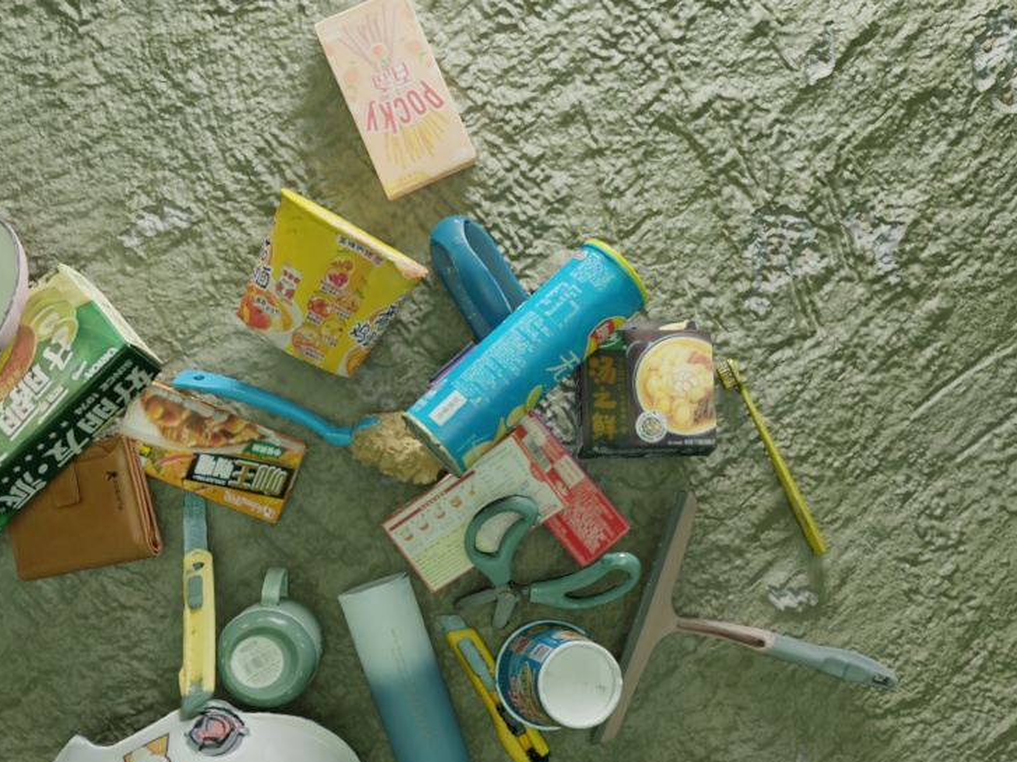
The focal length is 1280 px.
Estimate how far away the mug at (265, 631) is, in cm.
107.6
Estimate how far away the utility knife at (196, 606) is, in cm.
106.1
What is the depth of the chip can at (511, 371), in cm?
102.5
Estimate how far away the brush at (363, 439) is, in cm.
109.0
